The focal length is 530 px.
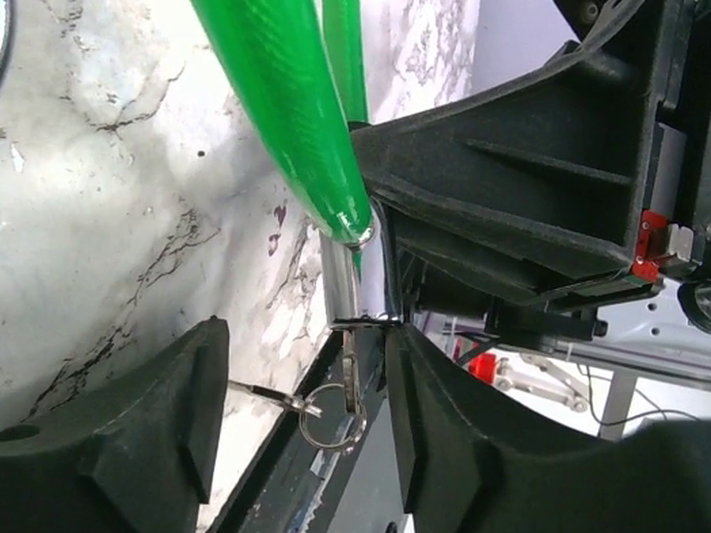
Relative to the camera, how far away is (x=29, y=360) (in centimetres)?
10.0

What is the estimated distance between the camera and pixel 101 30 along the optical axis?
10.2cm

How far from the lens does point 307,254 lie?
23.2 cm

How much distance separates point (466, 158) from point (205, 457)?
0.10 meters

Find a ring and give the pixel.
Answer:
[330,421]

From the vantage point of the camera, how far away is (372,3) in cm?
25.3

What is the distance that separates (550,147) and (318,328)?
147 millimetres

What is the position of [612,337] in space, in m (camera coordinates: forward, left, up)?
(0.407, -0.193, -0.053)

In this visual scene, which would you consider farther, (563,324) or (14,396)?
(563,324)

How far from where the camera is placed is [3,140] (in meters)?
0.09

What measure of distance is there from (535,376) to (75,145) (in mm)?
1520

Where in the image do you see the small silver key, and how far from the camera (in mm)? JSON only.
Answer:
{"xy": [352, 372], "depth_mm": 149}

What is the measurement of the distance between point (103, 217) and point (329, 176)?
5.2 cm

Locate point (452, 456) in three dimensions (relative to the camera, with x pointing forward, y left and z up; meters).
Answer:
(0.081, -0.015, -0.029)

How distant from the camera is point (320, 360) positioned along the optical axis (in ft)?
0.94

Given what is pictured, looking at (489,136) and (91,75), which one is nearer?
(91,75)

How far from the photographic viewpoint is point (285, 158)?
89mm

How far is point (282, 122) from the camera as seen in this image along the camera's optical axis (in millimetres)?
81
